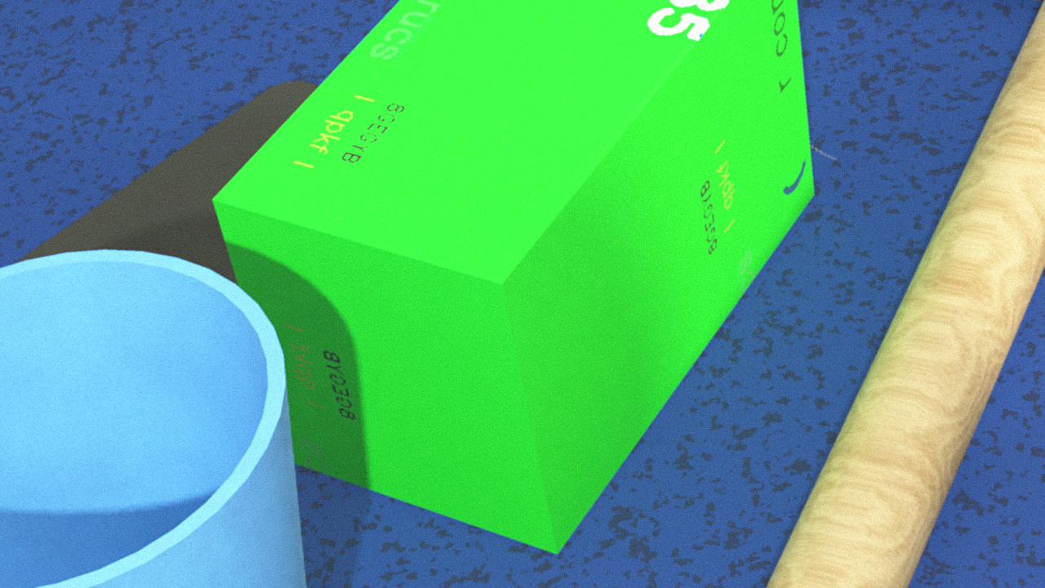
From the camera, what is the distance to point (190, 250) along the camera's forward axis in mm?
600

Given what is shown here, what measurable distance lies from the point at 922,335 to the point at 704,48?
0.244 ft

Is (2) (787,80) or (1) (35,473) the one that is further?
(2) (787,80)

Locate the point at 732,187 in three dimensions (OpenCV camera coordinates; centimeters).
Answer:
(4.6, -2.3, 55.1)

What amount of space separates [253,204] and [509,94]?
57 mm

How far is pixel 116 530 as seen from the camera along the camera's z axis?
501mm

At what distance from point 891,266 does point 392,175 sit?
5.26 inches

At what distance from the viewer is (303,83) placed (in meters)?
0.642

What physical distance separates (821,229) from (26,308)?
0.199 meters

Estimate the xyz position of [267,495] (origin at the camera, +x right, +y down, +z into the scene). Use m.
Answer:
(-0.043, 0.034, 0.428)

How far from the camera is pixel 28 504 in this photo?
490 millimetres

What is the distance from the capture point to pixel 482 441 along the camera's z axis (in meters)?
0.508

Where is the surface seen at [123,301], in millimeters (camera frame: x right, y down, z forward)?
(-75, 1, 469)

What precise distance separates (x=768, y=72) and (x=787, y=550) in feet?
0.388

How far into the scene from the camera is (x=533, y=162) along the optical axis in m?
0.494

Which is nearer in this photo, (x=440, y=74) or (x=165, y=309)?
(x=165, y=309)

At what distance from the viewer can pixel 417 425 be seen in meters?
0.516

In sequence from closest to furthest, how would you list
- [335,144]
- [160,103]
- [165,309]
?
1. [165,309]
2. [335,144]
3. [160,103]

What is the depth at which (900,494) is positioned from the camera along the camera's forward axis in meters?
0.489

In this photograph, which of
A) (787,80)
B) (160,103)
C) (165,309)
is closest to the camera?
(165,309)

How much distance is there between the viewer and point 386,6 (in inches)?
26.64

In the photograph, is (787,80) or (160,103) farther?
(160,103)

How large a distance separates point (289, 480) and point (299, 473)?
0.110 meters
